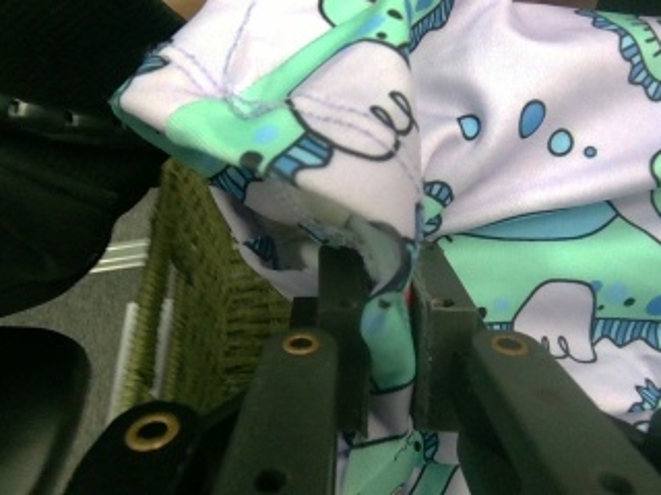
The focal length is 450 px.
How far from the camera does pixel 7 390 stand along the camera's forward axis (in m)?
0.220

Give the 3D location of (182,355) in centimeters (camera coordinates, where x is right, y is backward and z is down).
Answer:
(-7.4, -22.6, 5.5)

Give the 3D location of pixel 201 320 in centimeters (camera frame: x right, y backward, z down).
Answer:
(-7.3, -25.6, 4.2)

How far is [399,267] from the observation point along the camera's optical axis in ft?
0.257

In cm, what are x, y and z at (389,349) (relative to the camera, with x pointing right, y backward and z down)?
(1.0, -8.0, 1.8)

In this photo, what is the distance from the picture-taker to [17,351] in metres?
0.232

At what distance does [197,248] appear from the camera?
270mm

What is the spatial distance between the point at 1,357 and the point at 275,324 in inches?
5.82

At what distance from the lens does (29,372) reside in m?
0.226

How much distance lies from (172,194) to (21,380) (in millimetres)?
119

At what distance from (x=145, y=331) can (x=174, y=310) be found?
41mm

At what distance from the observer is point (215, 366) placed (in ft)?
0.871

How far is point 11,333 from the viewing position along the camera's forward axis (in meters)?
0.237

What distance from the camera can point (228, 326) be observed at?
29.9 cm

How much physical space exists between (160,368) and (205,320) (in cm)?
6.1

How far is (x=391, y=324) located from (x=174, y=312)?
0.566 feet

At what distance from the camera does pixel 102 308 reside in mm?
1135
